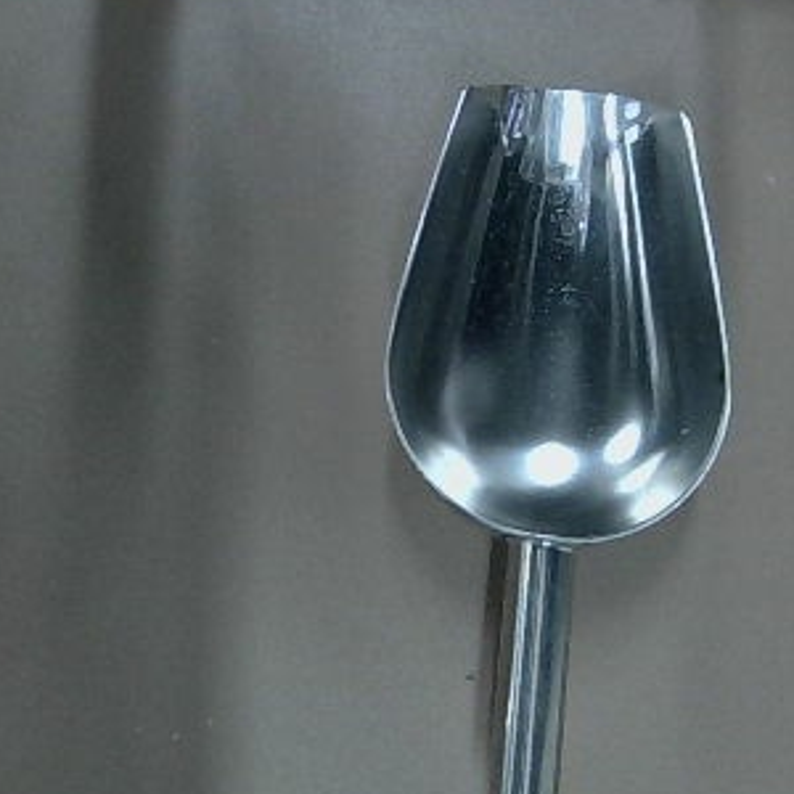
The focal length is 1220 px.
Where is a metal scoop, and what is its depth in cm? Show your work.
Pixel: (554, 348)
Opposite edges: (557, 91), (557, 784)
Size in the image = 784 − 91 = 693 px
True size ≈ 20.4 cm
Distance from the camera = focal length × true size / size in the image = 1220 × 20.4 / 693 = 35.9 cm
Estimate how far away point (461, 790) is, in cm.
37.3
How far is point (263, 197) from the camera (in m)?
0.39
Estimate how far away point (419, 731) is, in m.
0.38
